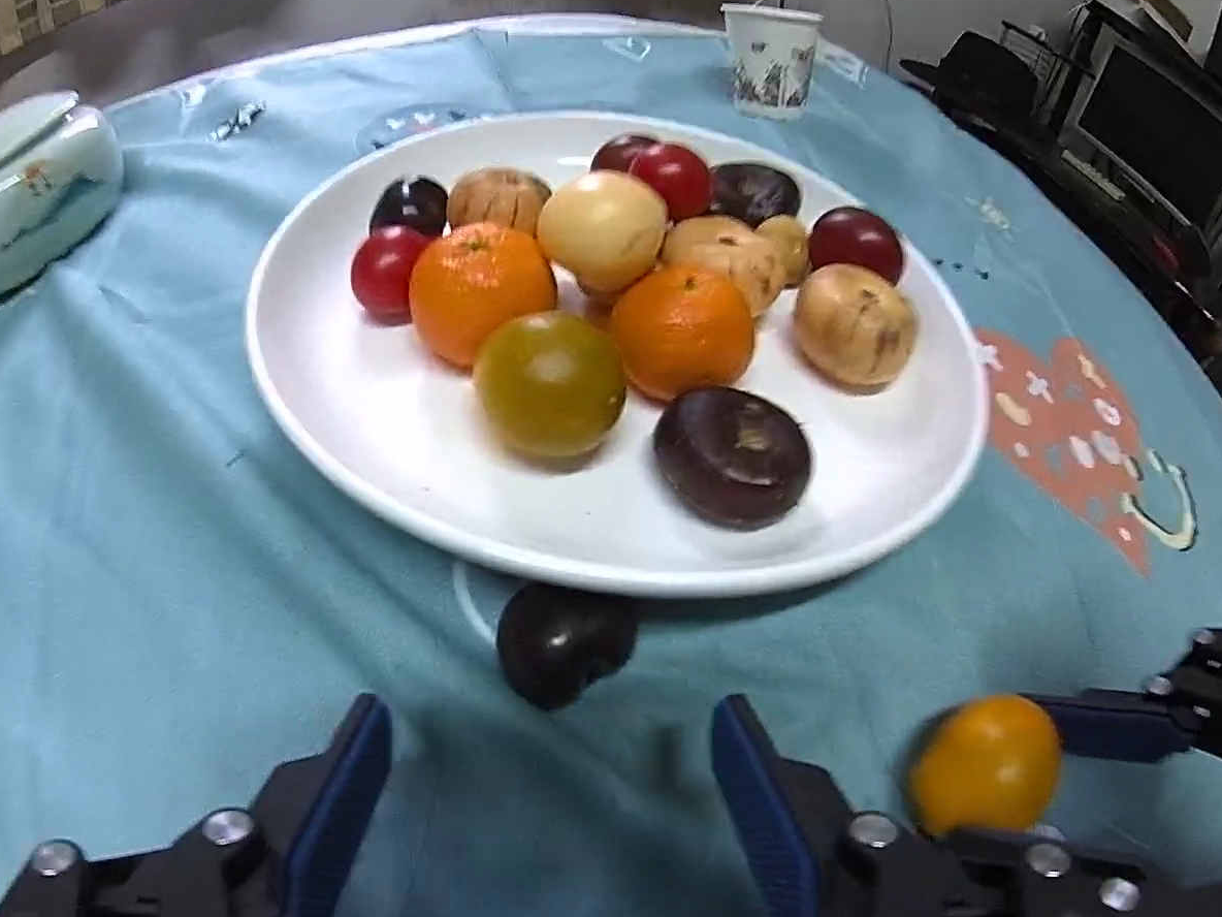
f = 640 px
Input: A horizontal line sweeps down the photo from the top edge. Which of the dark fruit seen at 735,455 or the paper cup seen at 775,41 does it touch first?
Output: the paper cup
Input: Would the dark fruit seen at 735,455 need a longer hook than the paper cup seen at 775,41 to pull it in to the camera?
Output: no
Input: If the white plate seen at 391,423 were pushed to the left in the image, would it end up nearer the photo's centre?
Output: no
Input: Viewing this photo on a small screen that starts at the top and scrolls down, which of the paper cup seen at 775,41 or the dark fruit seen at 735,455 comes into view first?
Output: the paper cup
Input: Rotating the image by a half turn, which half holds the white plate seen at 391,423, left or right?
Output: right
